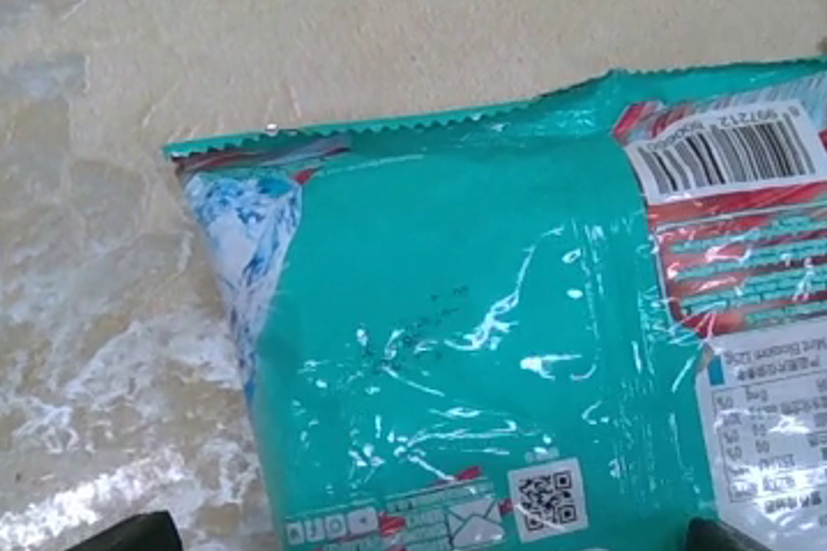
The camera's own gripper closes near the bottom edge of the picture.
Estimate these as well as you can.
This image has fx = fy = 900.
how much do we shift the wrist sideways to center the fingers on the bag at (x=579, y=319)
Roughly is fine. Right 25 mm
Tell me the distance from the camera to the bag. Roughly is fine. 150 mm
